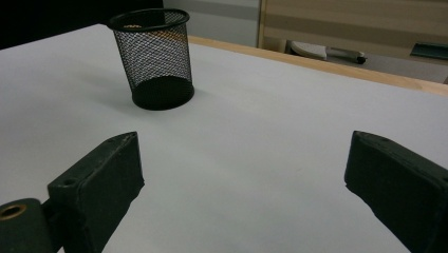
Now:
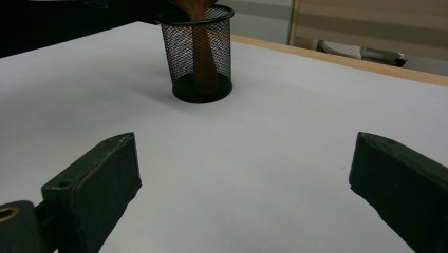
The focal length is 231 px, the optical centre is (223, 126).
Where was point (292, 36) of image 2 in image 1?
[260, 36]
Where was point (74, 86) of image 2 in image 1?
[22, 96]
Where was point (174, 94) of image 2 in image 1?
[134, 101]
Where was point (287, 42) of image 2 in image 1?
[257, 42]
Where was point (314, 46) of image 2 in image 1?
[282, 46]
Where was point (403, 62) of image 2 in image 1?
[363, 60]
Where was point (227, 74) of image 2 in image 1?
[188, 79]
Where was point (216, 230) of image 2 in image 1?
[172, 244]
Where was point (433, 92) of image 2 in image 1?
[382, 91]
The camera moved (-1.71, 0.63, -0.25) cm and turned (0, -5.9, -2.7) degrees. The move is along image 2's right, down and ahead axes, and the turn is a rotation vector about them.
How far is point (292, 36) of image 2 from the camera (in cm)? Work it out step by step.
In image 1: (260, 36)
Lens distortion: small
Without the rotation = (260, 36) rotated by (0, 5.9, 2.7) degrees = (289, 36)
Parallax in x = 289 − 292 = -3 px, too small to triangulate
Depth by eye ≈ 142.8 cm
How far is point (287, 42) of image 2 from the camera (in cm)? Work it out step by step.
In image 1: (257, 42)
Lens distortion: small
Without the rotation = (257, 42) rotated by (0, 5.9, 2.7) degrees = (286, 42)
Parallax in x = 286 − 287 = -1 px, too small to triangulate
Depth by eye ≈ 145.2 cm
